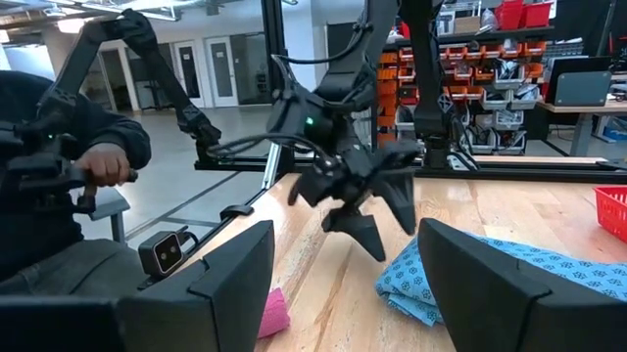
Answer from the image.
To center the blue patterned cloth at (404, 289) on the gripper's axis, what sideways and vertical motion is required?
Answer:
right by 7.9 cm, then down by 16.3 cm
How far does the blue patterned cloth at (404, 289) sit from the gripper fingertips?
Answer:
24.4 cm
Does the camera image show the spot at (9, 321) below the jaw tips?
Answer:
yes
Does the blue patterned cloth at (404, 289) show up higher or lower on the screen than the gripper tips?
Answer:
lower
